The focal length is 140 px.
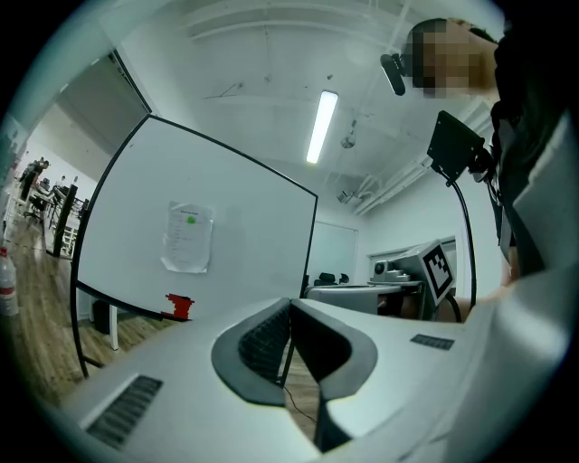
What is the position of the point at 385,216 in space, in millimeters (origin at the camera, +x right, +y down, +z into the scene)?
(2434, -344, 3026)

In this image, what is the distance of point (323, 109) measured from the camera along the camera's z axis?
1.313m

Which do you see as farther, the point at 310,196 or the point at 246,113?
the point at 246,113

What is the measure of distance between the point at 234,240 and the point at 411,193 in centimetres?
348.3

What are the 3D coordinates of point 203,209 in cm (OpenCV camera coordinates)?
(-39.0, -9.5, 55.6)

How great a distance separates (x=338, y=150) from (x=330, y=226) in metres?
1.828

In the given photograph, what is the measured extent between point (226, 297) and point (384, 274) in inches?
24.89

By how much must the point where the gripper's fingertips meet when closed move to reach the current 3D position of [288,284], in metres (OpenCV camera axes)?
(-0.015, 0.262, 0.651)

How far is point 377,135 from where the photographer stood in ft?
6.594

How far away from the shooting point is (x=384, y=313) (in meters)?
0.114

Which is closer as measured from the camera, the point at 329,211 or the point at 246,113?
the point at 246,113

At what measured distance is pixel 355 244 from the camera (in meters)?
3.476

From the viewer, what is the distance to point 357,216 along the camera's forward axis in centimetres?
370.9

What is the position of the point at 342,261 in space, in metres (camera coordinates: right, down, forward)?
(1.338, 0.800, 3.272)

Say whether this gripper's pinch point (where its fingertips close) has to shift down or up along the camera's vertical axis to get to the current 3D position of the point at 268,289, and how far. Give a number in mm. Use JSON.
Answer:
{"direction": "down", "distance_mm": 264}

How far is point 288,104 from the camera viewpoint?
6.189 ft

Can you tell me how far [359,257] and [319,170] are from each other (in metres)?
2.562

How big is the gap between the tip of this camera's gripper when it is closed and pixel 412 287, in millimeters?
127

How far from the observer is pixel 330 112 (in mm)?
1319

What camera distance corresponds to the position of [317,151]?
1.992 metres

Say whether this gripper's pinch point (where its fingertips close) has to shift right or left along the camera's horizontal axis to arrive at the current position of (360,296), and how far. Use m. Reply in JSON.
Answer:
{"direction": "right", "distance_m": 0.061}

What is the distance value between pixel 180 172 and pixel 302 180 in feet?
10.828

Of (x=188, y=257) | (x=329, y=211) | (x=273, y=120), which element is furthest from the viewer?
(x=329, y=211)

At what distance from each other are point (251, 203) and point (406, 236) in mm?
3124

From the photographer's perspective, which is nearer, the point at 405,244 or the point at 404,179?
the point at 404,179

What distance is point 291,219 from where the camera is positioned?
83.8cm

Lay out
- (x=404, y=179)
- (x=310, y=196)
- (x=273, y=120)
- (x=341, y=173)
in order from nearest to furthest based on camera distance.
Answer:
(x=310, y=196)
(x=404, y=179)
(x=273, y=120)
(x=341, y=173)
